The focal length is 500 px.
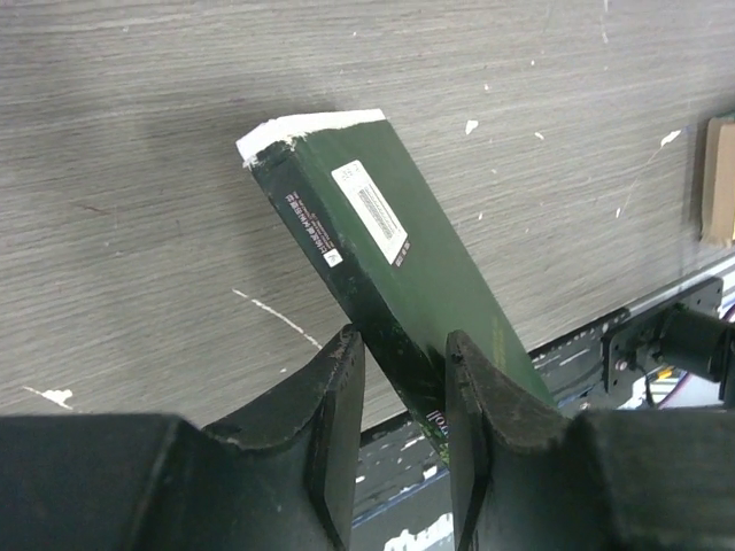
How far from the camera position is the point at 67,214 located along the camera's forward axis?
23.5 cm

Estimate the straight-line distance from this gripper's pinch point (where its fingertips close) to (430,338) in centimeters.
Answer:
0.9

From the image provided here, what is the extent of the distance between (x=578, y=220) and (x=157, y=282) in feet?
1.041

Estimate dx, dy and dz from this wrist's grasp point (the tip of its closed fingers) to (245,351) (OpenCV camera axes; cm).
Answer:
(-8.0, 2.5, 14.3)

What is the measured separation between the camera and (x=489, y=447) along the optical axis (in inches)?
2.21

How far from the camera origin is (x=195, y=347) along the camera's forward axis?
278 mm

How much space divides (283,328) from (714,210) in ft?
1.389

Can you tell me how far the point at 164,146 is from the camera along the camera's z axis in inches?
9.69

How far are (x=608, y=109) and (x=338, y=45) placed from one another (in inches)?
9.31

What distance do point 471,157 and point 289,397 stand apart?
275 millimetres

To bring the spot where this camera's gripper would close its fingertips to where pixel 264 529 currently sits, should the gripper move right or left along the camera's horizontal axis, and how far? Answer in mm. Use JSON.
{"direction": "left", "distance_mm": 22}

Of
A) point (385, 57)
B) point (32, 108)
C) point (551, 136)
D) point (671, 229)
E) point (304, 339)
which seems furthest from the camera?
point (671, 229)

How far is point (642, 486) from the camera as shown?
0.030m

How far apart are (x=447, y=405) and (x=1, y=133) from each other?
8.55 inches

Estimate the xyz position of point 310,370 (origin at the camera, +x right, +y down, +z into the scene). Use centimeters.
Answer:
(-1.2, 2.0, 10.5)

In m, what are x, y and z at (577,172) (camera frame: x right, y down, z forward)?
(0.168, -0.082, 0.383)

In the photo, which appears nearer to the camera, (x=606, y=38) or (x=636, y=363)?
(x=606, y=38)

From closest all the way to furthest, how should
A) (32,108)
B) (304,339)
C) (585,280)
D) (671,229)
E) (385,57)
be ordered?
(32,108), (385,57), (304,339), (585,280), (671,229)

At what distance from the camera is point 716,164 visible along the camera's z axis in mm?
452

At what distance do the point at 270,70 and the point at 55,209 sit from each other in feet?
0.394

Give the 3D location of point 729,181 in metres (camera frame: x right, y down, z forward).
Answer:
(0.336, -0.087, 0.430)

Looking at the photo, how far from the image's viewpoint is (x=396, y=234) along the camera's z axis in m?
0.170

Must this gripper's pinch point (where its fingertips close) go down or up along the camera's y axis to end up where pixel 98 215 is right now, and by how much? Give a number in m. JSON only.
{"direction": "up", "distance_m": 0.047}

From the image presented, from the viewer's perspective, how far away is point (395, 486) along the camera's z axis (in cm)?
37.2

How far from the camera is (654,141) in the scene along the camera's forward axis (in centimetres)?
41.9

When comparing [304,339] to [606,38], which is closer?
[304,339]

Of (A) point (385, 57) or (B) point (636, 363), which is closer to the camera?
(A) point (385, 57)
